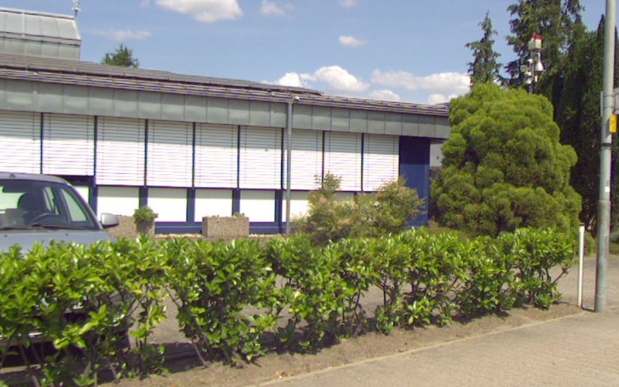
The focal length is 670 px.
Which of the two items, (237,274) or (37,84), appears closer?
(237,274)

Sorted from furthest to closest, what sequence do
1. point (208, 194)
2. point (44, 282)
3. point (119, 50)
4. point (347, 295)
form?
point (119, 50), point (208, 194), point (347, 295), point (44, 282)

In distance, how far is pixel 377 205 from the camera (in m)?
14.7

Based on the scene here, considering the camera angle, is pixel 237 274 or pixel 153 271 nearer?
pixel 153 271

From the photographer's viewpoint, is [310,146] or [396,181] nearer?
[396,181]

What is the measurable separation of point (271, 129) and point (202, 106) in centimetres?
193

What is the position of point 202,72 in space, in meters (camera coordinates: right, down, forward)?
(-3.02, -3.28, 18.75)

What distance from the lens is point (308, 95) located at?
1628cm

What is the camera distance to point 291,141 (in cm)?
1644

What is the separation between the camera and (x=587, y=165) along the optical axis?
54.7ft

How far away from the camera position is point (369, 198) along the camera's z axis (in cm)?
1474

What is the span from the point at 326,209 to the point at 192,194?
12.9 ft

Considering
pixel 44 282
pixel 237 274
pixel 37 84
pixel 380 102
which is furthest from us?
pixel 380 102

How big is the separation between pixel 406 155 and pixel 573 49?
198 inches

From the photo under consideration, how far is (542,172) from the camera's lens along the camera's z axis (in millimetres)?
14410

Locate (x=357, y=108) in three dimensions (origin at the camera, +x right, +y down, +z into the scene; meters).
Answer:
(1.21, -2.09, 16.99)

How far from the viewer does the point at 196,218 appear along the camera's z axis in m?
15.8

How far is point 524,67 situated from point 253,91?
7084 mm

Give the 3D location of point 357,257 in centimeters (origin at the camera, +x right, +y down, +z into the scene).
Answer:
(43, 56, 598)

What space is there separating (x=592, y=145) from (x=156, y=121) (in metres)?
10.0

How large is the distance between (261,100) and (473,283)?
978 centimetres

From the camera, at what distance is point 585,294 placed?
29.8 feet

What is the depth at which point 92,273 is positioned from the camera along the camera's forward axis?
430 cm
